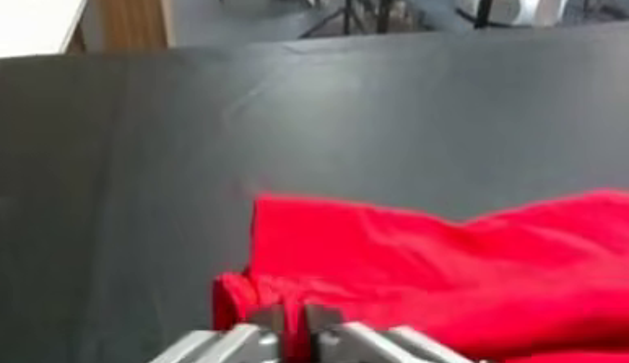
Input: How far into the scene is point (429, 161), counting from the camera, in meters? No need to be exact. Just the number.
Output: 0.44
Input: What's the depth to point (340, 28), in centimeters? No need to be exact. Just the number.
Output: 280
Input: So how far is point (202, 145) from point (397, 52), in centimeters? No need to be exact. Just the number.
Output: 28
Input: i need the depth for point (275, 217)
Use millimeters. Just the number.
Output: 321
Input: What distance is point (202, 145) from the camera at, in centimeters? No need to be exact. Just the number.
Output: 44
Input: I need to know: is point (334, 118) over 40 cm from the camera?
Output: yes
